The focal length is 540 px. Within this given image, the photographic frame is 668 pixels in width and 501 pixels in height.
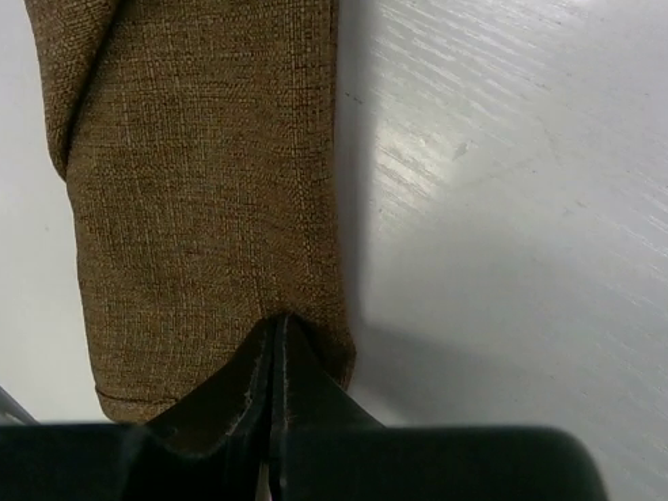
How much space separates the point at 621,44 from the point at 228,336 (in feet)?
0.369

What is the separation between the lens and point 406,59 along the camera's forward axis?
0.114 meters

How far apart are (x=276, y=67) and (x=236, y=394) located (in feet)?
0.238

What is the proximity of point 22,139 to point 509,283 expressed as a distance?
159 mm

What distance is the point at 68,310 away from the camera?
19.3cm

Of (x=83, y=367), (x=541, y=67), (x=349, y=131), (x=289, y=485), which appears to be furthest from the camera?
(x=83, y=367)

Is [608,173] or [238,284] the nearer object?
[608,173]

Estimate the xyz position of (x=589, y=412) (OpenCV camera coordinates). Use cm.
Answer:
(5.7, 3.6, 12.3)

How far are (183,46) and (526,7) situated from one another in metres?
0.077

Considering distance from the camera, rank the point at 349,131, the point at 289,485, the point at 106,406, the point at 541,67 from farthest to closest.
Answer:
the point at 106,406 > the point at 349,131 > the point at 541,67 > the point at 289,485

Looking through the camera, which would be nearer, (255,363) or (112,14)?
(255,363)

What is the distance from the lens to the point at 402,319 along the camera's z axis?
136mm

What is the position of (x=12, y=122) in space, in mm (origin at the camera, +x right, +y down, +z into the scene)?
(-108, -43, 173)

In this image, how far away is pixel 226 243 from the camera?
0.141 m

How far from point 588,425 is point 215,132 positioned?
11.2 centimetres

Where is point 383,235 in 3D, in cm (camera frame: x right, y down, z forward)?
(1.2, -0.4, 13.0)

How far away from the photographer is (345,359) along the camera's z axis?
138mm

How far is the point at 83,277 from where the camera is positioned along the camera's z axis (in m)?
0.162

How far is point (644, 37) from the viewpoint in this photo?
9.7 cm

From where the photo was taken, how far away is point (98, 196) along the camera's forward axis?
0.149 m

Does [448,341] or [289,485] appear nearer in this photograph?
[289,485]

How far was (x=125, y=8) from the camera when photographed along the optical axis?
0.428ft

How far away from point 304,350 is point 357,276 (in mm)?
30
